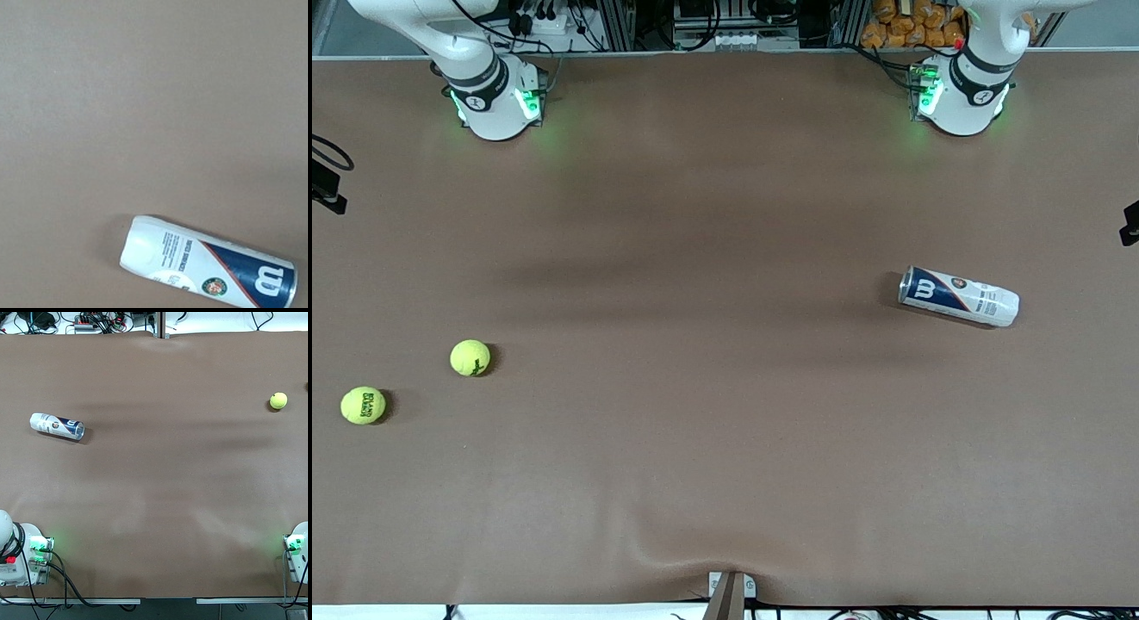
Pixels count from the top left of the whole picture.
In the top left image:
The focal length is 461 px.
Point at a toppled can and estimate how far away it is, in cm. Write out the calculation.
Location: (209, 267)
Opposite edges: (125, 239), (295, 294)
Apparent span = sqrt((295 - 125)^2 + (294 - 239)^2) = 179 px
Real span: about 21.4 cm
Distance = focal length * real span / apparent span = 461 * 21.4 / 179 = 55.1 cm
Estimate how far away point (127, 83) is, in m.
0.572
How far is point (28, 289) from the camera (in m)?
0.627
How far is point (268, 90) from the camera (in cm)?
57.2
